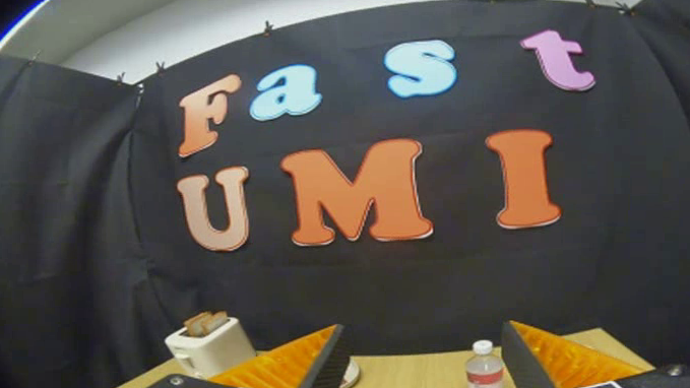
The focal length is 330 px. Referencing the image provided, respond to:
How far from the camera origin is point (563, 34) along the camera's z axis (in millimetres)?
639

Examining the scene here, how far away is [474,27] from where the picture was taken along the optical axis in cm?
71.2

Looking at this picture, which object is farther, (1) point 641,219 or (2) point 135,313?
(2) point 135,313

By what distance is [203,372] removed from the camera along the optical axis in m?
0.554

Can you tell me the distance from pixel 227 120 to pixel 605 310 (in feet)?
3.744

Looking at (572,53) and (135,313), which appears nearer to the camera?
(572,53)

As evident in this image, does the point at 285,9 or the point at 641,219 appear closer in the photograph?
the point at 641,219

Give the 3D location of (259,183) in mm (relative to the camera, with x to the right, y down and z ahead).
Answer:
(-222, -33, 845)

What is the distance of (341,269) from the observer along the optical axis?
30.10 inches

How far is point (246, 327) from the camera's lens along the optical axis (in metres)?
0.834

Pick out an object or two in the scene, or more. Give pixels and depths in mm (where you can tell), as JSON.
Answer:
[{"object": "small clear bottle", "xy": [484, 373]}, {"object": "dim cloth wall", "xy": [667, 222], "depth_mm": 523}, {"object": "pale wooden tabletop", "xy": [402, 385], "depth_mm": 600}]

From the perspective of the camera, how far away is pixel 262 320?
82.1 centimetres

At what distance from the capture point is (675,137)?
20.66 inches

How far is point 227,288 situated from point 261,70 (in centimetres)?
70.2

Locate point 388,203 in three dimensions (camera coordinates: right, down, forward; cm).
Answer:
(9.7, 2.4, 73.8)

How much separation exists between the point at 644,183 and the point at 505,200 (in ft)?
1.234

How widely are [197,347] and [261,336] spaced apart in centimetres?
26.4

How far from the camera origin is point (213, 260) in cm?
88.7
